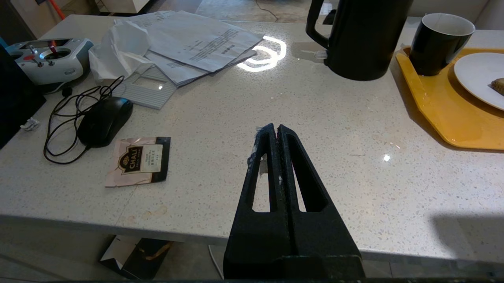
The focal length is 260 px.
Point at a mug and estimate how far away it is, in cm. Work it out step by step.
Pixel: (445, 30)
Endpoints: (417, 29), (456, 55)
Size in the image = sqrt((456 - 417)^2 + (55 - 29)^2) = 47 px
Actual size: about 9.3 cm
Distance from the camera = focal length * actual size / size in the image = 260 * 9.3 / 47 = 51.4 cm
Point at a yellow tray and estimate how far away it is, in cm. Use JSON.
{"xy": [466, 121], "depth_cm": 45.5}
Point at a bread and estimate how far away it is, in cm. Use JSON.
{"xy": [497, 83], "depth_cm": 48.6}
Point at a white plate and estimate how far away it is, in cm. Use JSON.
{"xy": [480, 66], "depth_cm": 53.7}
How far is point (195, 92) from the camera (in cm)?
51.6
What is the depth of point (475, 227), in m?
0.339
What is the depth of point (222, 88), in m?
0.525
